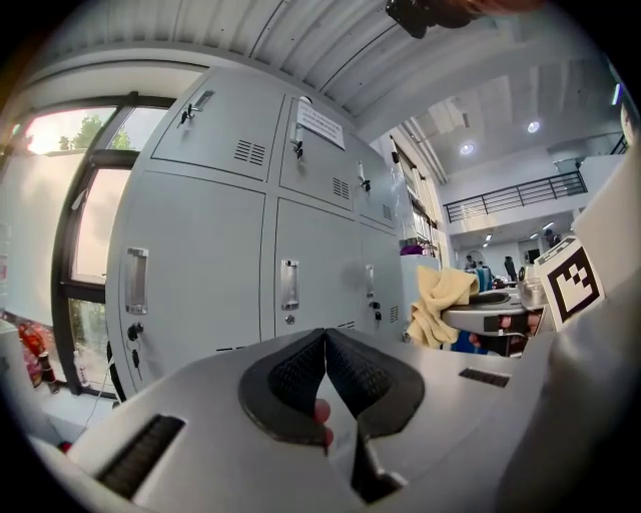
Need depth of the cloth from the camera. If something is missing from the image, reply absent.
The cloth is at a depth of 0.155 meters.
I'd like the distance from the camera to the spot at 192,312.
The spot at 192,312 appears at a camera distance of 0.203 meters.
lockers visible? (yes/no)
Yes
